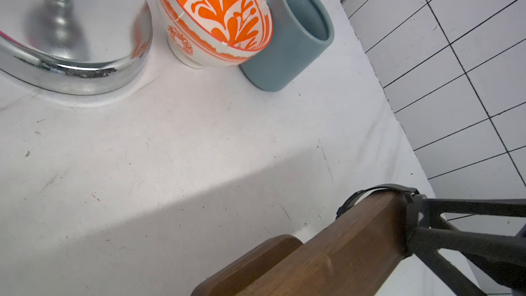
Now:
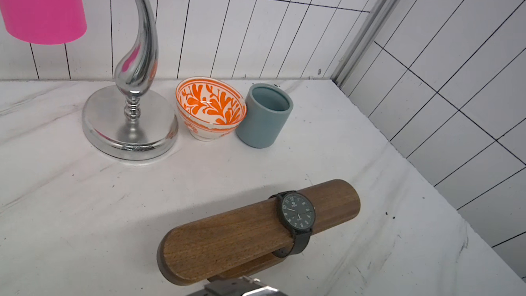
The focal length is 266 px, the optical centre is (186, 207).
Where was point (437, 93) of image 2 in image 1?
[449, 45]
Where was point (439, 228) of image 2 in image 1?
hidden
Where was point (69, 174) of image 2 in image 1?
out of view
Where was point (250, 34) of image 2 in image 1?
out of view
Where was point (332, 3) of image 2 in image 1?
out of view
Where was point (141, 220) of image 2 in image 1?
[94, 231]
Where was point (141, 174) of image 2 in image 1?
[87, 128]
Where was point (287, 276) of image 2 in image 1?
out of view
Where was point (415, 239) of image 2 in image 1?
hidden
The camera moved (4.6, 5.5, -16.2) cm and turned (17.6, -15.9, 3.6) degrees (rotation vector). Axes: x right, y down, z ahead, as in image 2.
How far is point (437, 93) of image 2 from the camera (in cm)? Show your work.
In image 1: (449, 45)
Lens distortion: small, but non-square pixels can throw off triangulation
Depth by eye ≈ 54.4 cm
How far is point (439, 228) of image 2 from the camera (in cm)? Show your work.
In image 1: hidden, so can't triangulate
Depth by eye ≈ 44.8 cm
